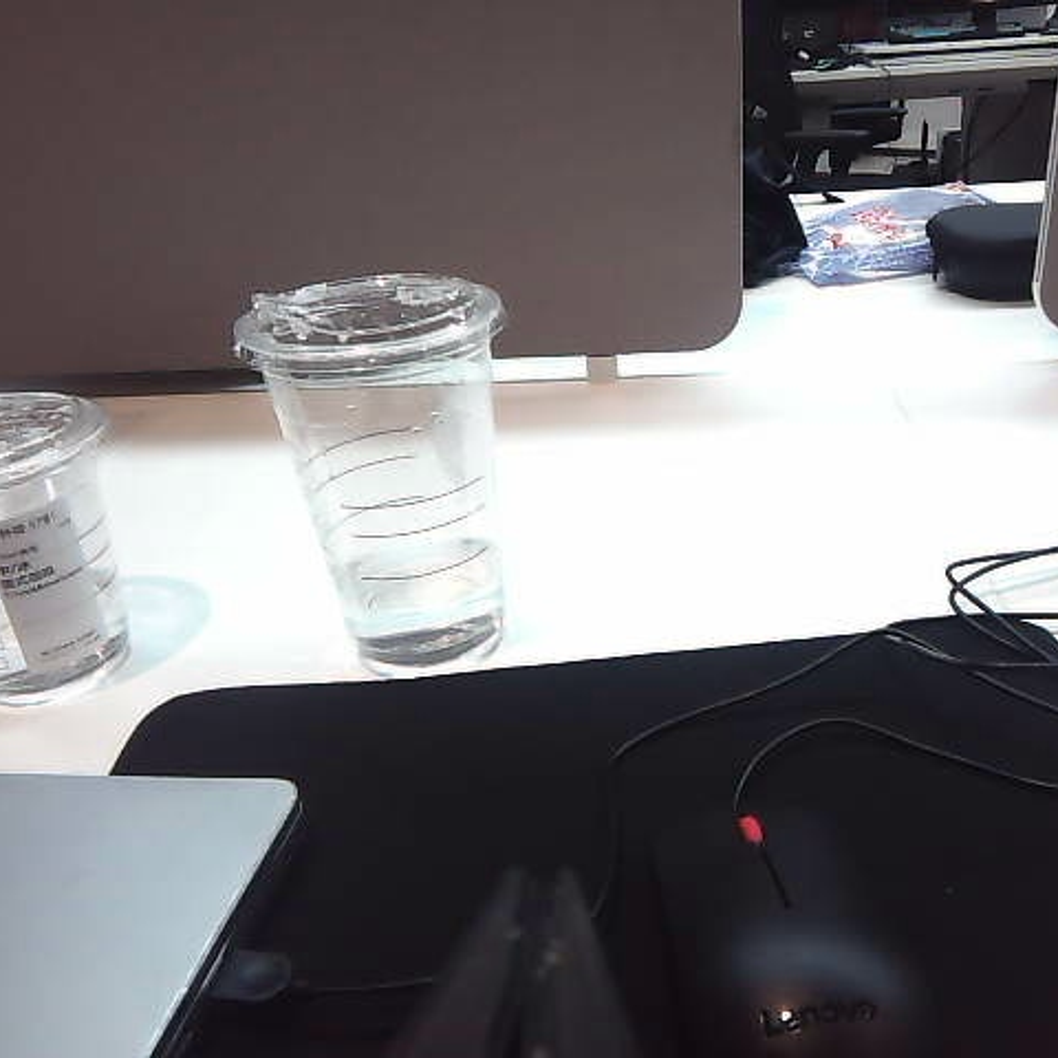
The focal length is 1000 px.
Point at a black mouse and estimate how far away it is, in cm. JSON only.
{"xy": [794, 968], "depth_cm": 23.8}
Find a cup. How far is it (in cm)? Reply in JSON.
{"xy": [373, 364], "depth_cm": 33.9}
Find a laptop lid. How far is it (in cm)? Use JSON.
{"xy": [84, 893], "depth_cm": 28.3}
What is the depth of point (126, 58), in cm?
62.0
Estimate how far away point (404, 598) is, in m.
0.392
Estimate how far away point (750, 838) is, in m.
0.287
